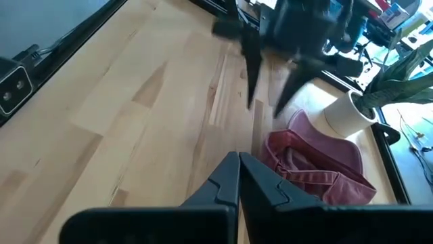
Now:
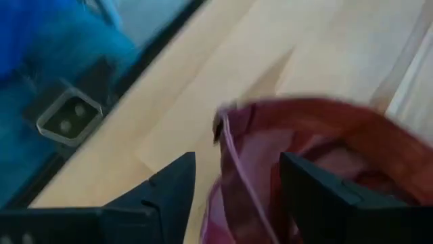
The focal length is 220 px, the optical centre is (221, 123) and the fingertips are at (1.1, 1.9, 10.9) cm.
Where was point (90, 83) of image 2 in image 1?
[28, 65]
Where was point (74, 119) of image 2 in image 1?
[15, 91]
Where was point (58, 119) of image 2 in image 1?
[6, 88]
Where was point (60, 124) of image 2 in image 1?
[5, 93]
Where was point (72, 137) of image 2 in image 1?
[8, 109]
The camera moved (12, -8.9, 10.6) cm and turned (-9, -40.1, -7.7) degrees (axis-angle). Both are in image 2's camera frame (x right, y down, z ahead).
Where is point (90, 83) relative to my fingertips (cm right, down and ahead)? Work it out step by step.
In image 1: (28, 65)
Lens distortion: small
With the camera's turn undone = (28, 65) rotated by (9, 40.1, 7.7) degrees = (222, 34)
Parallax in x = 222 - 90 = 132 px
Pixels from centre = 222 - 221 = 1 px
Depth = (focal length × move right - pixels from centre × move ahead) / parallax = (220 × 12 - 1 × 10.6) / 132 = (2640 - 10.6) / 132 = 2629.4 / 132 = 19.9 cm
Right of the camera ≈ -12.0 cm
Down from the camera ≈ -3.7 cm
Offset = (right, down, depth) - fingertips = (-12.0, -3.7, 19.9) - (1.1, 1.9, 10.9) = (-13.1, -5.6, 9.0) cm
If I closed now, would that point be between the fingertips? no
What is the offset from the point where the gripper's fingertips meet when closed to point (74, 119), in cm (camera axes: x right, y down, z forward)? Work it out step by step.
In image 1: (15, 91)
Lens distortion: small
With the camera's turn undone = (15, 91) rotated by (9, 40.1, 7.7) degrees = (213, 55)
Parallax in x = 213 - 74 = 139 px
Pixels from centre = 213 - 221 = -8 px
Depth = (focal length × move right - pixels from centre × move ahead) / parallax = (220 × 12 - (-8) × 10.6) / 139 = (2640 - (-84.8)) / 139 = 2724.8 / 139 = 19.6 cm
Right of the camera ≈ -13.3 cm
Down from the camera ≈ -0.4 cm
Offset = (right, down, depth) - fingertips = (-13.3, -0.4, 19.6) - (1.1, 1.9, 10.9) = (-14.4, -2.3, 8.7) cm
If I closed now, would that point be between the fingertips? no
